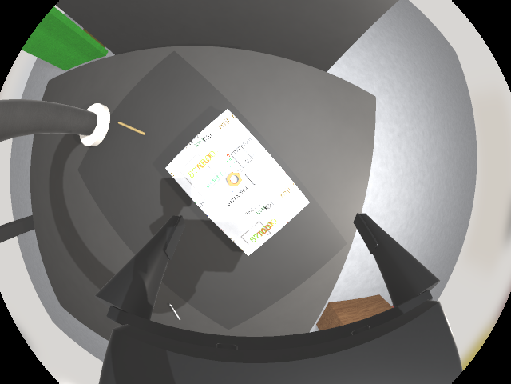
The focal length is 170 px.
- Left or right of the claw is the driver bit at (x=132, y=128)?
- left
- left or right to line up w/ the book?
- left
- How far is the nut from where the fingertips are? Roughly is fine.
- 6 inches
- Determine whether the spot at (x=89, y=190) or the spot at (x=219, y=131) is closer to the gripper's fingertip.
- the spot at (x=219, y=131)
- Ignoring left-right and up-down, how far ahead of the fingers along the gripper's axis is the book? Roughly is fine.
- 5 inches
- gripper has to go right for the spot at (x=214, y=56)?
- no
